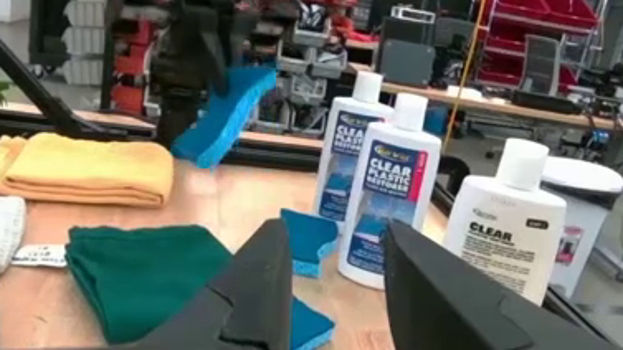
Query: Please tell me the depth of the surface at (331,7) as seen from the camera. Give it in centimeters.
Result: 234.6 cm
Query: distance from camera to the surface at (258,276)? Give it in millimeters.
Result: 78 mm
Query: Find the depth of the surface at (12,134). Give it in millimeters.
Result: 689 mm
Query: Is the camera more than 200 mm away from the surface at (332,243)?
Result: yes
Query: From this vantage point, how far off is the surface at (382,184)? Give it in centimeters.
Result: 47.9 cm
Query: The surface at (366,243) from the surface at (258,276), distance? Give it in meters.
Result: 0.426 m
